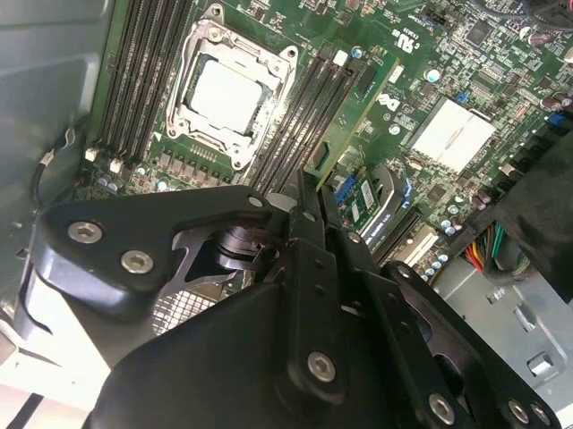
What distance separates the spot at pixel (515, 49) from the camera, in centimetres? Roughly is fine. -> 23
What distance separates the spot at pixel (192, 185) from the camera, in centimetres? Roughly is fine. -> 30
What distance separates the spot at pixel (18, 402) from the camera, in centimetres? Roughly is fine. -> 132
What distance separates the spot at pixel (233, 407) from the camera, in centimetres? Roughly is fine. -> 6
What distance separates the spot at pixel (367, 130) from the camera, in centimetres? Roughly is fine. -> 27
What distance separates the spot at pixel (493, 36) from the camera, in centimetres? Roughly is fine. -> 23
